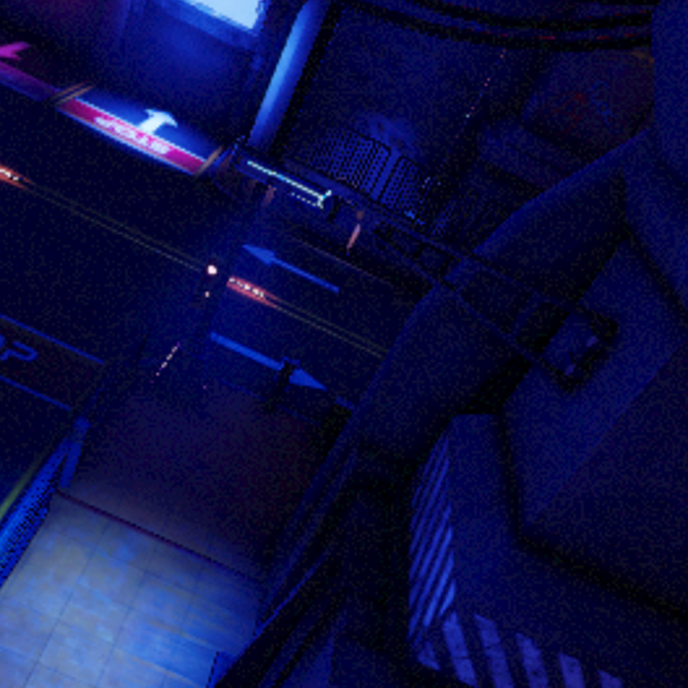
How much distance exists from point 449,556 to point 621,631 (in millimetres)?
1452

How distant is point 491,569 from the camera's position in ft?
21.7

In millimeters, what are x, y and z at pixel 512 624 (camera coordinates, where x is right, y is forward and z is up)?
(1323, 6590, -2245)

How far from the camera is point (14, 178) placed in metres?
19.4

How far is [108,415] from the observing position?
1281 centimetres

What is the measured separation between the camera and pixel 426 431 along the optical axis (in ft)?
31.9

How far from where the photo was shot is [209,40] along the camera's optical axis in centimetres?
2988

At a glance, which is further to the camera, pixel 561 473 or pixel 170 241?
pixel 170 241

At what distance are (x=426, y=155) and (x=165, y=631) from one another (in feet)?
70.1

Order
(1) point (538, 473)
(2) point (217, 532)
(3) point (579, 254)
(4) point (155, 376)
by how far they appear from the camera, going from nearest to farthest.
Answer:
(1) point (538, 473), (3) point (579, 254), (2) point (217, 532), (4) point (155, 376)

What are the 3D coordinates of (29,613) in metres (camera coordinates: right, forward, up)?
(-3.61, 8.81, -3.08)

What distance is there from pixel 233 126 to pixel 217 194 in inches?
247

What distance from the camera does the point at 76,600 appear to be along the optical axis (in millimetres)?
9316

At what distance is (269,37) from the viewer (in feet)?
95.6

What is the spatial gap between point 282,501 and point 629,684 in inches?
282

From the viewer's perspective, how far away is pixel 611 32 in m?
24.2

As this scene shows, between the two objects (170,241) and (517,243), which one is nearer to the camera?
(517,243)

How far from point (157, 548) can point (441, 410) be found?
423 centimetres

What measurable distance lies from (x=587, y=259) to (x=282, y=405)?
27.3ft

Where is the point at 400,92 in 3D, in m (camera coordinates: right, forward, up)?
(1.39, 27.79, 7.14)

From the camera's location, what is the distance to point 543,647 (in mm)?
6658

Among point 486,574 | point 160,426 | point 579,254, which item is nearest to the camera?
point 486,574

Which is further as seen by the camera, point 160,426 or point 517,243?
point 160,426
